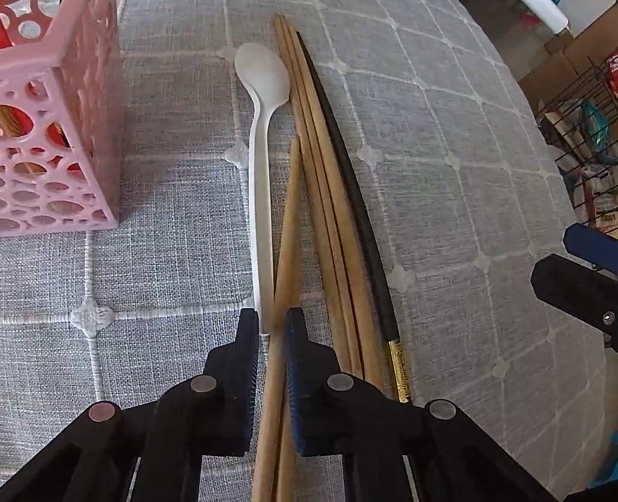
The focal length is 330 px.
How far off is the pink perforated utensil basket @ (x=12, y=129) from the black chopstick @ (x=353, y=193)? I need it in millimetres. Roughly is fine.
It comes to 145 mm.
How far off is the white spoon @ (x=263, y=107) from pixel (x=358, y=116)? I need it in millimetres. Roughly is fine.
It comes to 60 mm.
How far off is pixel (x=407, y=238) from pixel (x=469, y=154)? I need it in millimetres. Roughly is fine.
It comes to 102 mm.
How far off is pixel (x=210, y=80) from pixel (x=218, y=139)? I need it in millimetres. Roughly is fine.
It comes to 39 mm.
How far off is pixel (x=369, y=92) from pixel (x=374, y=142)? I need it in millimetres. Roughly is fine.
It comes to 41 mm.
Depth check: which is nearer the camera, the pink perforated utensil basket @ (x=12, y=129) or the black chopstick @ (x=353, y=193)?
The nearer one is the pink perforated utensil basket.
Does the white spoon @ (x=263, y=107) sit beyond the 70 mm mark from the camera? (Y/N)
Y
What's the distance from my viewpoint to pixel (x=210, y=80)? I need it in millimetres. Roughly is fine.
That's 155 mm.
